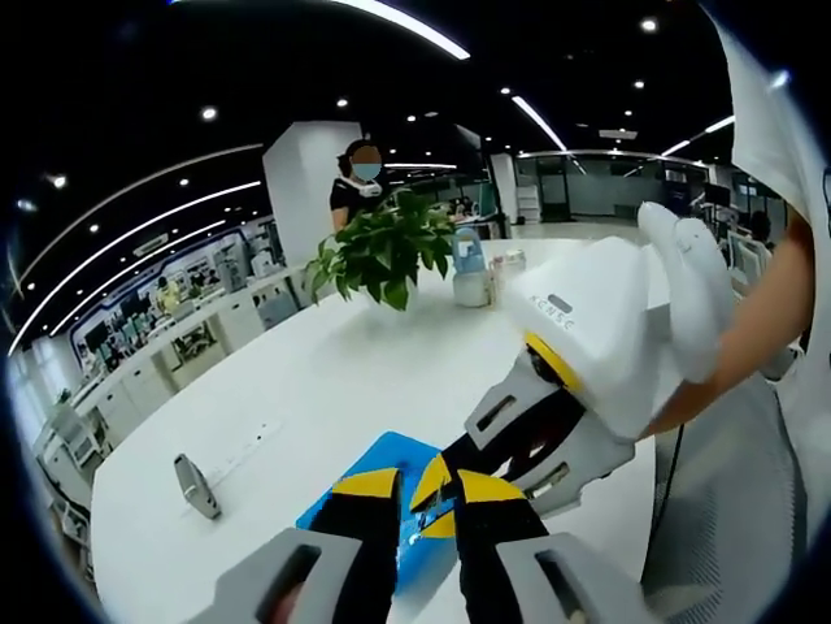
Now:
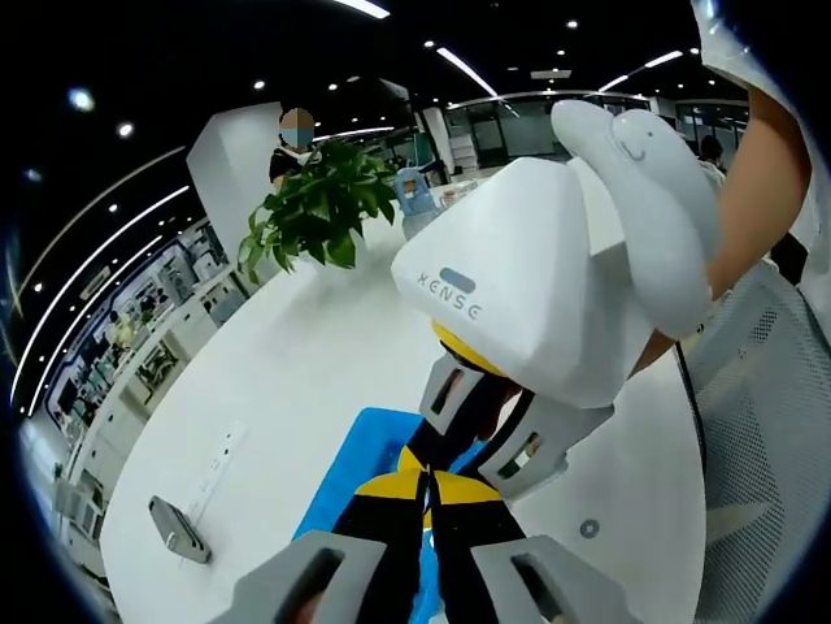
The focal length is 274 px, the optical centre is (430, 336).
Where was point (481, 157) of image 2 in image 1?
[544, 211]
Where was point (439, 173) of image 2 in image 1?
[500, 225]
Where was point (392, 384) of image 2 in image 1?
[415, 418]
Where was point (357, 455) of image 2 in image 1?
[374, 464]
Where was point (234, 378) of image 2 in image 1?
[278, 379]
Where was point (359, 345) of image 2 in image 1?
[395, 379]
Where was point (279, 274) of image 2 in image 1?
[333, 296]
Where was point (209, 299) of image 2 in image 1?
[259, 295]
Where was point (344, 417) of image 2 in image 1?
[369, 434]
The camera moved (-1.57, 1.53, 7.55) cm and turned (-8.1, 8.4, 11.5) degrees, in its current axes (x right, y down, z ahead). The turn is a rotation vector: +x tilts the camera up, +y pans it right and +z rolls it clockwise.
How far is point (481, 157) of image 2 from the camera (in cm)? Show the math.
In image 1: (544, 211)
Lens distortion: too large to triangulate
Estimated depth: about 499.6 cm
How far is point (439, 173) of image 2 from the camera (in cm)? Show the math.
In image 1: (500, 225)
Lens distortion: too large to triangulate
Estimated depth: about 175.9 cm
